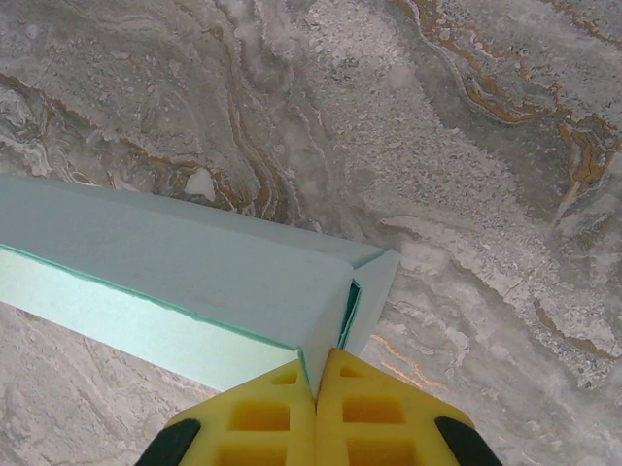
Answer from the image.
So how far away from us is point 572,118 in this picture? (Unit: mm) Leave out the unit.
170

Tell me the distance from the viewpoint to point 24,424. (Unit: mm) Leave out the unit.
273

How far does the camera sit from point 342,228? (Unit: mm) Leave out the unit.
203

Which is closer to the camera if you compare point 32,435 and point 261,19?
point 261,19

How much more distant than point 406,134 is point 85,116? (Unit: mm) Leave out the unit.
62

Distance, point 342,228 to point 24,424? (Unit: mm) Leave out the unit.
275

